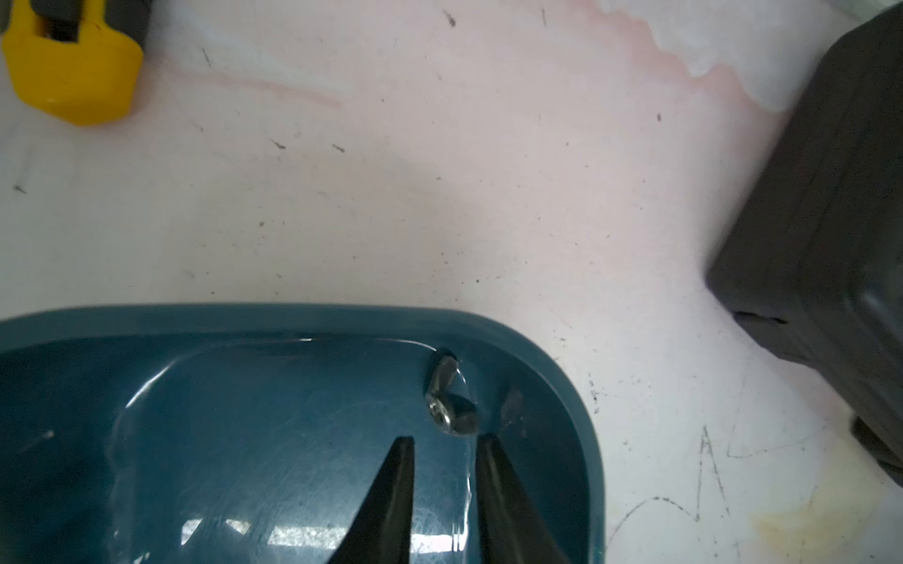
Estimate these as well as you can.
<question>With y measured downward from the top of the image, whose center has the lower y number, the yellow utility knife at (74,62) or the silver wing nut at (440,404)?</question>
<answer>The yellow utility knife.</answer>
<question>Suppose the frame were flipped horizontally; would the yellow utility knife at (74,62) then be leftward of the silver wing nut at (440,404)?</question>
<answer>No.</answer>
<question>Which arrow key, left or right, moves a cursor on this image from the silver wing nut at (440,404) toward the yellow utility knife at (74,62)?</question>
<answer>Left.</answer>
